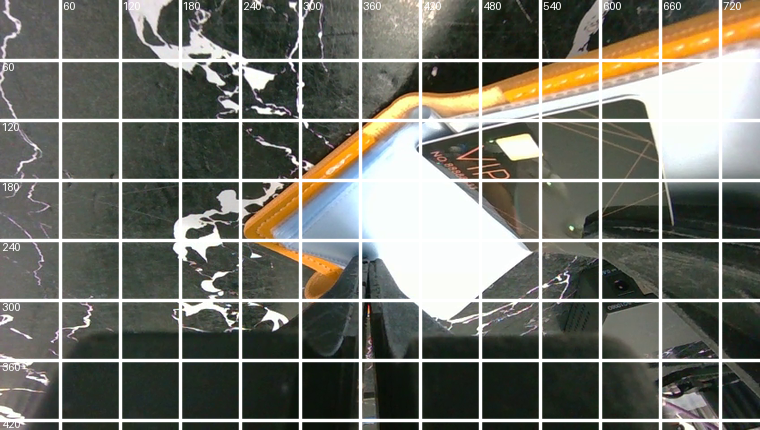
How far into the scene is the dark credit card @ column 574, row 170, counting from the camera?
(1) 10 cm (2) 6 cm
1

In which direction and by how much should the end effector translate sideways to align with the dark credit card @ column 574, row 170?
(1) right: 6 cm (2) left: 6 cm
1

